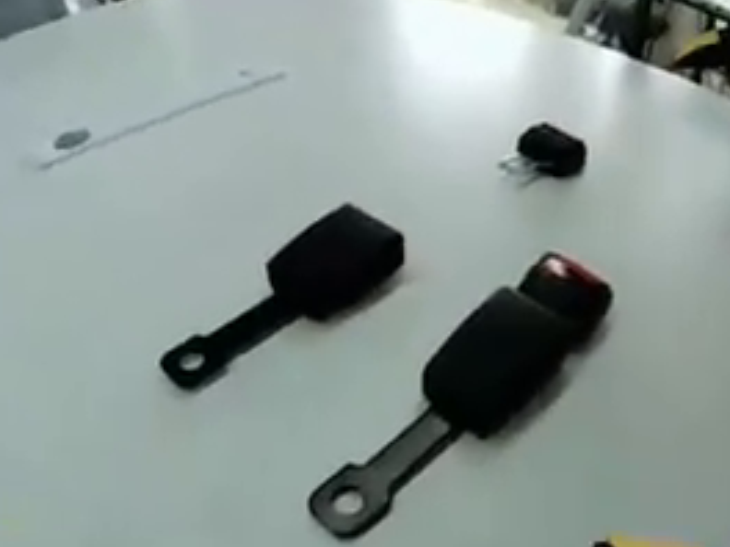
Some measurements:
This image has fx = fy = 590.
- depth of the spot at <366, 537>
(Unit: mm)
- 231 millimeters
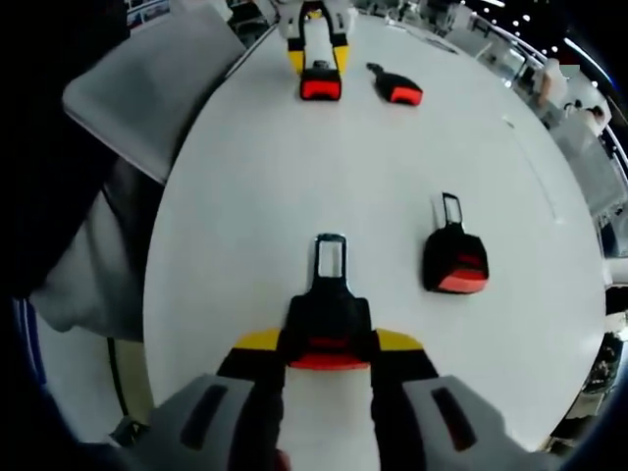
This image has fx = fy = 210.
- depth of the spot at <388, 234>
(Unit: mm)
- 155 millimeters
